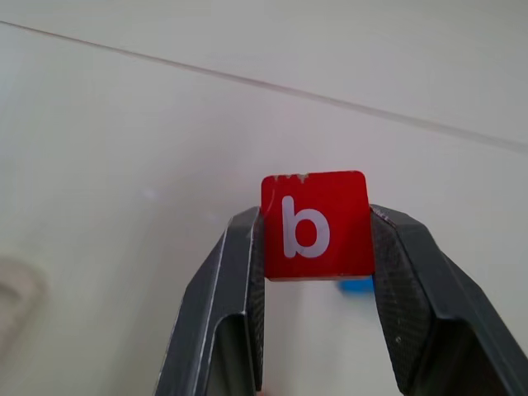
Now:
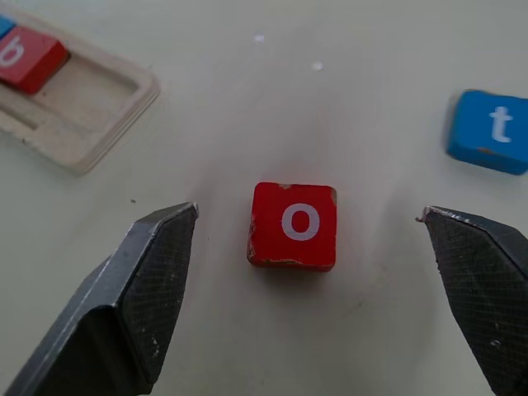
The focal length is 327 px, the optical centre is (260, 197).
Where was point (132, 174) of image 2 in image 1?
[31, 381]
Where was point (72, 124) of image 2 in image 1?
out of view
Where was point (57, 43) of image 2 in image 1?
out of view
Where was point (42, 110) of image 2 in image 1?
out of view
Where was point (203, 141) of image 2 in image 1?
[108, 319]
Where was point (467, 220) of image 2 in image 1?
on the gripper
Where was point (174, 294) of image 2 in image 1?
on the gripper
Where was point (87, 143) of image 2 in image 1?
out of view
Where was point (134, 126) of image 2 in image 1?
[25, 318]
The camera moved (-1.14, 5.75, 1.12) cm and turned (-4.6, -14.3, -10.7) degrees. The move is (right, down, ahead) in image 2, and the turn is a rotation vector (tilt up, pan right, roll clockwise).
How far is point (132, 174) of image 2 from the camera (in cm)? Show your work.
Match in image 1: (31, 381)
Lens distortion: small
Corrected for the turn = (31, 381) rotated by (4.6, 14.3, 10.7) degrees = (119, 296)
Disparity in y = 296 - 174 = 122 px
Pixels from centre = 296 - 197 = 99 px
Depth = (focal length · move down - pixels from centre · move ahead) / disparity = (327 · 5.75 - 99 · 1.12) / 122 = (1880.25 - 110.88) / 122 = 1769.37 / 122 = 14.5 cm
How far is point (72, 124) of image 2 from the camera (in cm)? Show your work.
Match in image 1: out of view, so can't triangulate
Estimated depth ≈ 15.3 cm
